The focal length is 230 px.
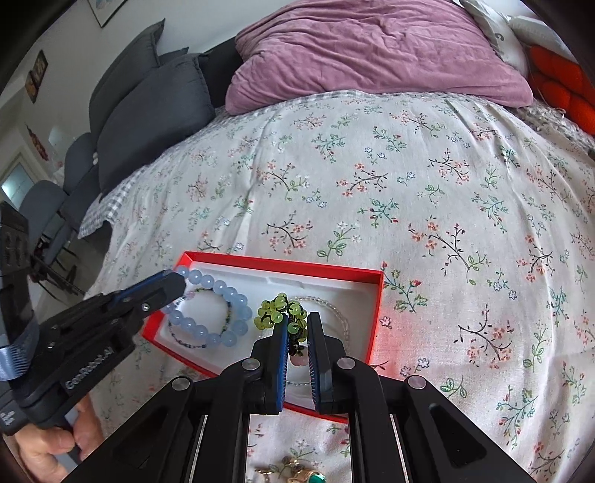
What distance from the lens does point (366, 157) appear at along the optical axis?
0.832 feet

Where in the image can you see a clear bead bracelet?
[335,310]

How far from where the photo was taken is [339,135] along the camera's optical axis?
0.273 metres

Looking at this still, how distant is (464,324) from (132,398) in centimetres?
34.2

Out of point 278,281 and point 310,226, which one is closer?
point 278,281

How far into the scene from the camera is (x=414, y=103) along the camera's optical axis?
0.268 meters

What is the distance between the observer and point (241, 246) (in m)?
0.251

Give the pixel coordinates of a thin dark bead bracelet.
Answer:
[193,344]

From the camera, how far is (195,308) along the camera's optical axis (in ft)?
0.595

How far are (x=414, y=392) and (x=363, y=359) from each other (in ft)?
0.201

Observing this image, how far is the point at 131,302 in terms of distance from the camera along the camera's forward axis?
0.108m

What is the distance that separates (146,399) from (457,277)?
1.081ft

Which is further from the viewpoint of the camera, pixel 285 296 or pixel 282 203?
pixel 282 203

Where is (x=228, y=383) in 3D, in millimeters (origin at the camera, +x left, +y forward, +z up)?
(24, 67, -41)

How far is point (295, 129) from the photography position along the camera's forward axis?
1.006ft

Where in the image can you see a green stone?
(318, 479)

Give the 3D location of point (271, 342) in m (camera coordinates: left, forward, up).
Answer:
(0.012, 0.094, -0.035)

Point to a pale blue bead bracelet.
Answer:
(223, 294)

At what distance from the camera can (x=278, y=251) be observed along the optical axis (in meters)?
0.235

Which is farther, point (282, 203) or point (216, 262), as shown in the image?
point (282, 203)

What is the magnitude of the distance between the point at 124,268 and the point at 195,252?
29.5cm
